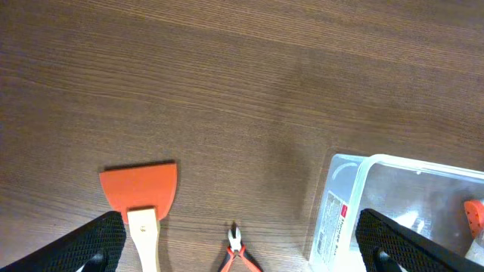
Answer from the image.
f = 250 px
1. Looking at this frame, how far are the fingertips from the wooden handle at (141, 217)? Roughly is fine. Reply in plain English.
Distance from the fingertips to the wooden handle at (141, 217): 257 millimeters.
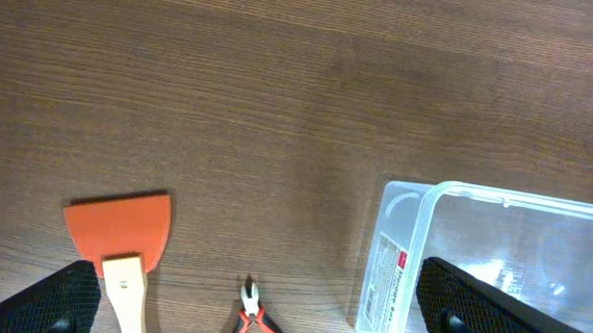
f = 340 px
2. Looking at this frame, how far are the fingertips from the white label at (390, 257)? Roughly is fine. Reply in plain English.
Distance from the fingertips to the white label at (390, 257): 221 millimeters.
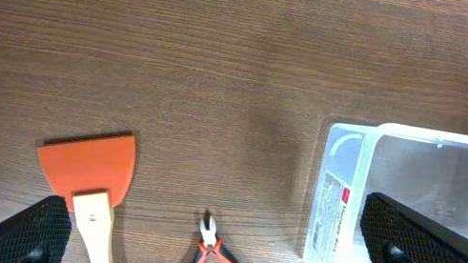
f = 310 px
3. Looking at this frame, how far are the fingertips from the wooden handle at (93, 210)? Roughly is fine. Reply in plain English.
Distance from the fingertips to the wooden handle at (93, 210): 259 millimeters.
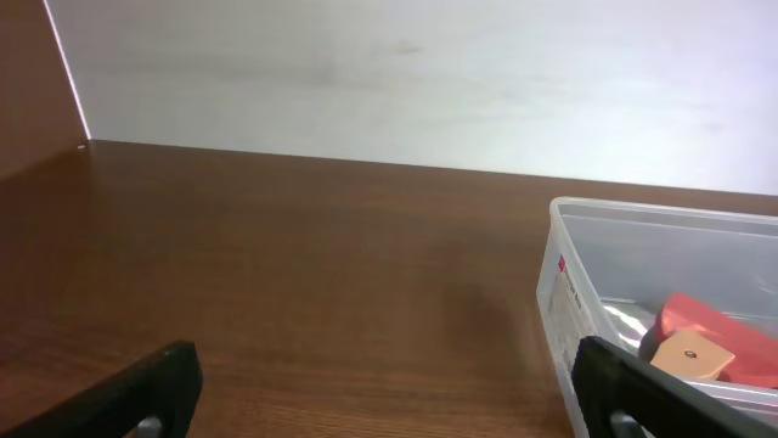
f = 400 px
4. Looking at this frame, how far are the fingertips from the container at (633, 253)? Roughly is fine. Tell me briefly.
Distance from the fingertips to the container at (633, 253): 329 millimeters.
